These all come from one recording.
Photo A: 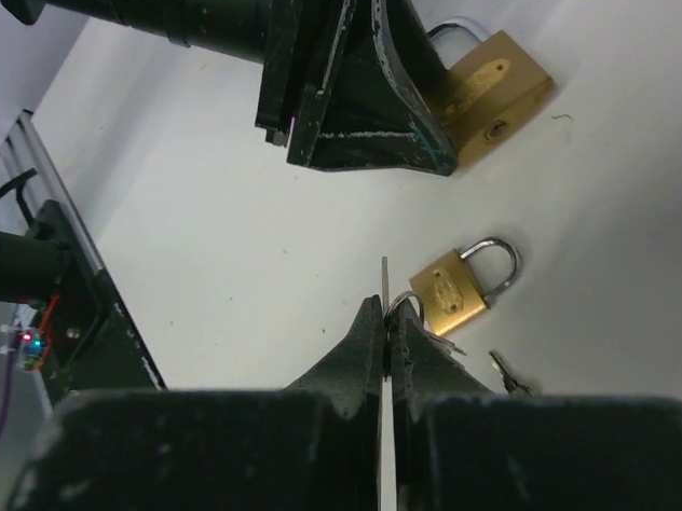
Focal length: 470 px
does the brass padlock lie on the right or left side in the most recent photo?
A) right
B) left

A)

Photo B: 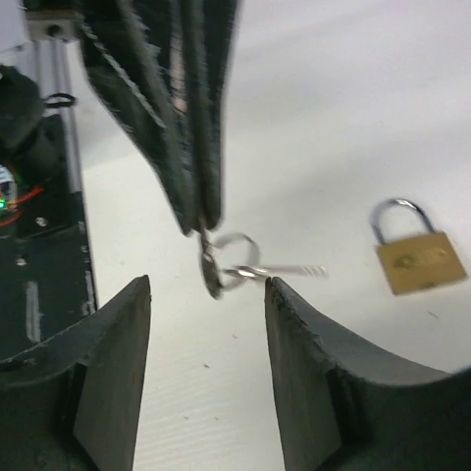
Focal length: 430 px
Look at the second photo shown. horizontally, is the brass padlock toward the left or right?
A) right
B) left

A)

